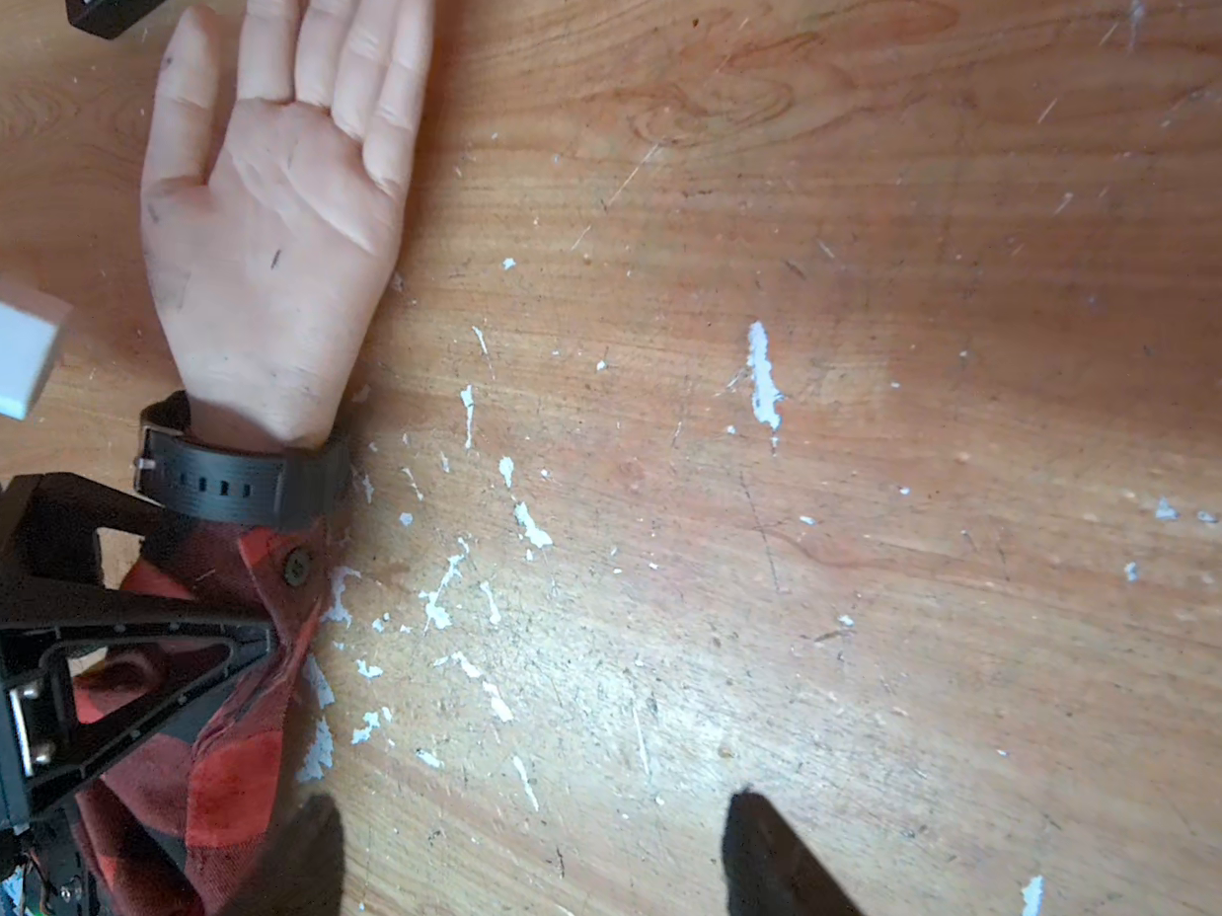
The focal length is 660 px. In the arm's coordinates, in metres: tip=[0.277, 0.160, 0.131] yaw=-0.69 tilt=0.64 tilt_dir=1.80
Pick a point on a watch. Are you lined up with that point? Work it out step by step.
Watch: at (202, 482)
Going straight down, the gripper lands at: (744, 609)
Error right in the image ≈ -0.160 m
Error up in the image ≈ 0.031 m
Image right, in the arm's axes = (cos(yaw), sin(yaw)) = (cos(-0.69), sin(-0.69)) = (0.771, -0.637)
Image up, in the arm's axes = (-sin(yaw), cos(yaw)) = (0.637, 0.771)
Move = error right × image right + error up × image up = -0.160 × (0.771, -0.637) + 0.031 × (0.637, 0.771) = (-0.104, 0.126) m
Target = tip + move = (0.277, 0.160) + (-0.104, 0.126) = (0.173, 0.286) m
Distance to move = √((-0.104)² + 0.126²) = 0.163 m
Lined up (within 0.02 m)? 0.163 ≥ 0.02, so no
